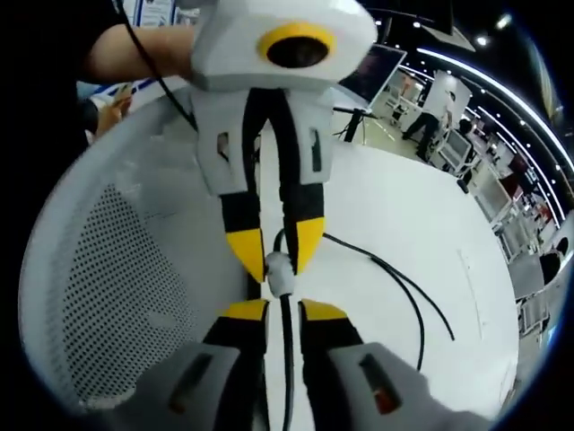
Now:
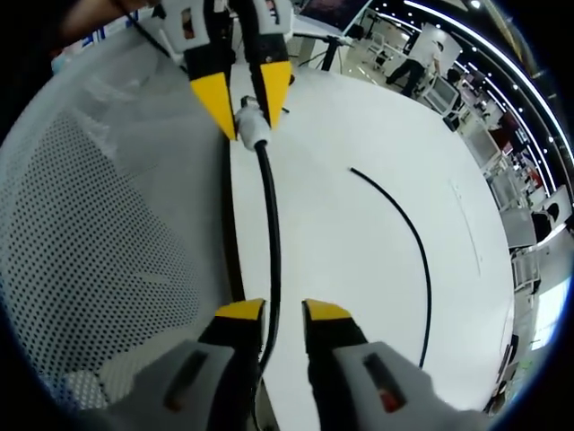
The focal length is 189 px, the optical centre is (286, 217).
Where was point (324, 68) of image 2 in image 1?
[347, 138]
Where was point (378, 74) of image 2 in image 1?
[394, 129]
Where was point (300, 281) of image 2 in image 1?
hidden
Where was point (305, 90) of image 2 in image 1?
[330, 164]
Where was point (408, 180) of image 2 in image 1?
[417, 258]
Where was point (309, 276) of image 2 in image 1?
hidden
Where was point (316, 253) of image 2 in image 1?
hidden
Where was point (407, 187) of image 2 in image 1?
[415, 266]
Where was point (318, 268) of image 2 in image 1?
hidden
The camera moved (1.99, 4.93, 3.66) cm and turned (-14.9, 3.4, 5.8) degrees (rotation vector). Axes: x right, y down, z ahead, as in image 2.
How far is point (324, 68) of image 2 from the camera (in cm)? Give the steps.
Same point in image 1: (347, 138)
Lens distortion: too large to triangulate
Estimated depth ≈ 57.0 cm
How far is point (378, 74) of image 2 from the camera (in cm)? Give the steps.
Same point in image 1: (394, 129)
Lens distortion: too large to triangulate
Estimated depth ≈ 287.9 cm
